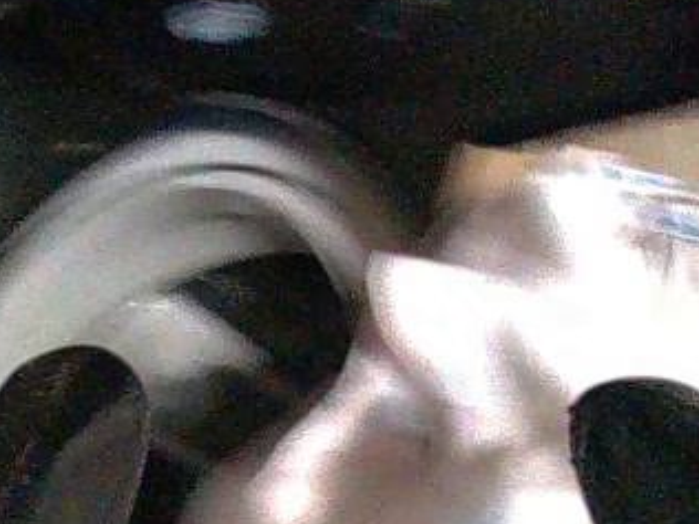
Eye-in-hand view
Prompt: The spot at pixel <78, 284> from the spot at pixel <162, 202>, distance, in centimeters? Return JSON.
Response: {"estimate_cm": 7}

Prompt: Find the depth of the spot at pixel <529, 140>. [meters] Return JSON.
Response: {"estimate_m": 0.33}

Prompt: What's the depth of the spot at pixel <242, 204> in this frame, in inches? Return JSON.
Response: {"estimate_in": 20}

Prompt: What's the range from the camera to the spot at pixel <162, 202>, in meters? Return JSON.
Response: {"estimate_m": 0.52}

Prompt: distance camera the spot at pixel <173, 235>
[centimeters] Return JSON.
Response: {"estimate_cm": 55}

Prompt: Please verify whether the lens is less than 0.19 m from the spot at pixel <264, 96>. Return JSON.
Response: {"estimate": false}

